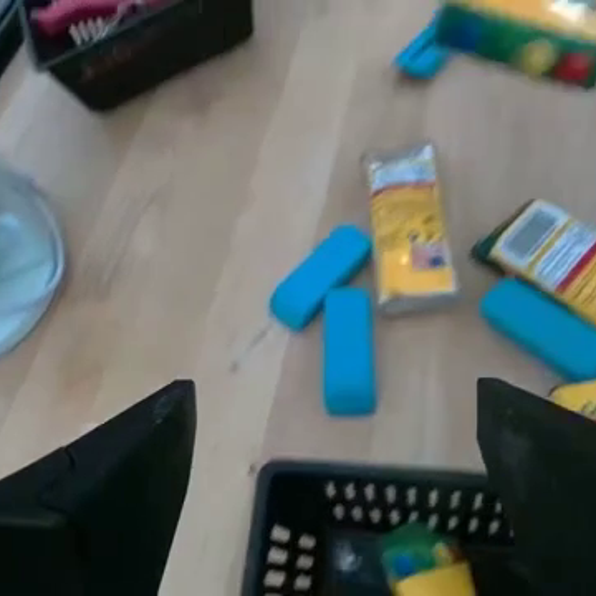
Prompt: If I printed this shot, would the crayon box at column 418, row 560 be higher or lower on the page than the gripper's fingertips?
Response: lower

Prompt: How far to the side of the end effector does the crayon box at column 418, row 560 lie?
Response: right by 3.8 cm

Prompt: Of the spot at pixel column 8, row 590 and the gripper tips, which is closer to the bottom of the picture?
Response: the spot at pixel column 8, row 590

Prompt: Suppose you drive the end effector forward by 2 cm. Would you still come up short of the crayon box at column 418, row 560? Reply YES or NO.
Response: YES

